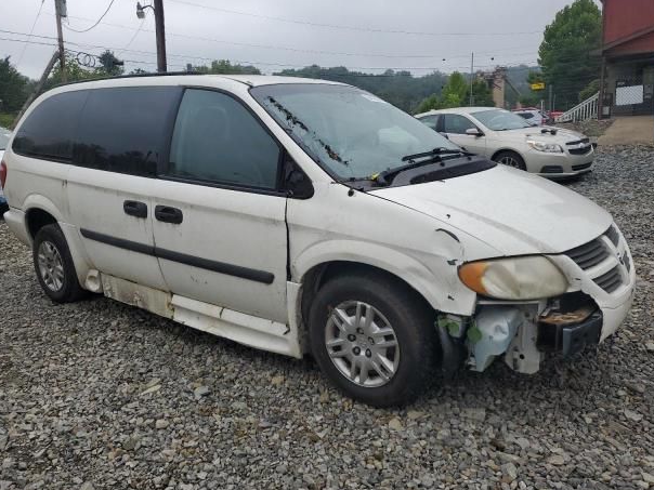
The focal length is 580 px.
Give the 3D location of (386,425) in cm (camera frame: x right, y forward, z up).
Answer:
(30, 296, -92)

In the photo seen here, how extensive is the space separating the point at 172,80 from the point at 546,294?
2.72 m

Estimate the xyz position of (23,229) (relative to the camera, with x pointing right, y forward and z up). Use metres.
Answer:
(-2.59, 4.94, 0.13)

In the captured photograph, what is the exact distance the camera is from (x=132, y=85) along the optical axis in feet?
13.6

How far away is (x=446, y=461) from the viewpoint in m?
2.69

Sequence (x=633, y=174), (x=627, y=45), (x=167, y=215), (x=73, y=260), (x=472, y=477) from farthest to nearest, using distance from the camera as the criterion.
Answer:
(x=627, y=45) > (x=633, y=174) > (x=73, y=260) > (x=167, y=215) > (x=472, y=477)

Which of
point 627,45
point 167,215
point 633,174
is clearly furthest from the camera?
point 627,45

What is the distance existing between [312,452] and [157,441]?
793mm

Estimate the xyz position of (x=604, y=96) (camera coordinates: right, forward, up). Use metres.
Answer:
(12.56, 26.40, 6.71)

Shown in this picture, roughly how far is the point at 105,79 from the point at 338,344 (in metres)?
2.86

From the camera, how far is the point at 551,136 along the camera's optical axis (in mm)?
10420

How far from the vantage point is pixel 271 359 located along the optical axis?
3.73 m

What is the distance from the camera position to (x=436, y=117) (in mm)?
11606

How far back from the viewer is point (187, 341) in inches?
161

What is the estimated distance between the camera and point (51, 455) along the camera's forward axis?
285cm

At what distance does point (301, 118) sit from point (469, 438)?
6.49 feet

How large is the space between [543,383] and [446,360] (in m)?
0.77

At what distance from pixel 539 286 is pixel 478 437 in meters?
0.81

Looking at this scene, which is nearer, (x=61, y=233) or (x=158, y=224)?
(x=158, y=224)

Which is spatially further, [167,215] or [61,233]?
[61,233]

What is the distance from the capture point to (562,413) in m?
2.99

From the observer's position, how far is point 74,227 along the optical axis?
4.39 metres

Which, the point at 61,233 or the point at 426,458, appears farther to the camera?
the point at 61,233
